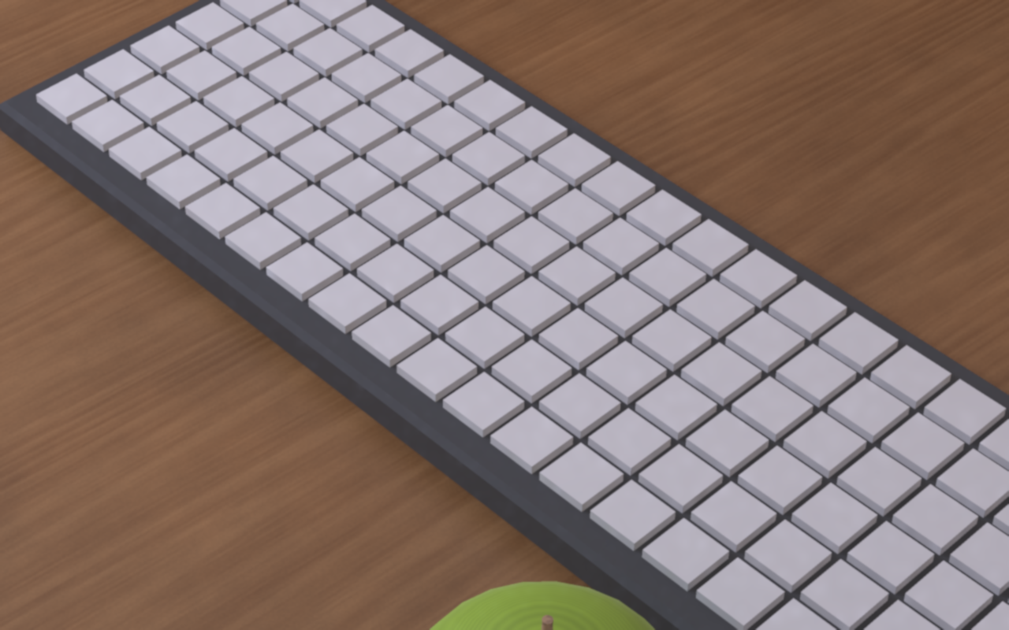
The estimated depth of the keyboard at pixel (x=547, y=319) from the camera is 66.1 centimeters.
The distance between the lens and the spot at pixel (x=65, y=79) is 74.4 centimeters.
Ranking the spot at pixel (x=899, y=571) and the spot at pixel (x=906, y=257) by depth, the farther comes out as the spot at pixel (x=906, y=257).
